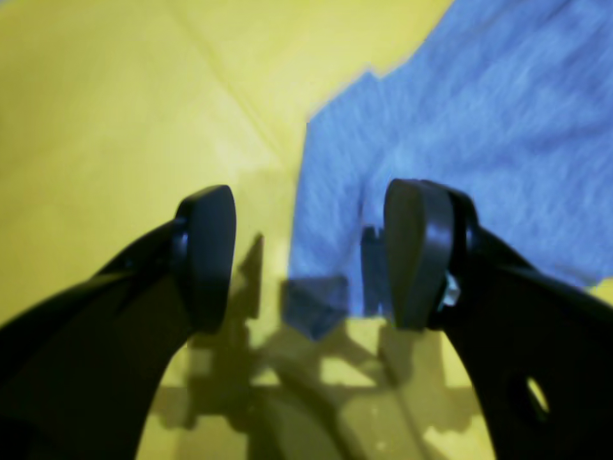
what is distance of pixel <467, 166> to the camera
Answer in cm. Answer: 18.3 cm
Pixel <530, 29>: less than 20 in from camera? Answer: Yes
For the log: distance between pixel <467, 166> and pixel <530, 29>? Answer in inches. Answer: 3.5 in
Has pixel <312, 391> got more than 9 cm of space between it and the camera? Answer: Yes
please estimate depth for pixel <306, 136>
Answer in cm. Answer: 19.6 cm
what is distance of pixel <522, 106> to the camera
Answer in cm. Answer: 18.1 cm
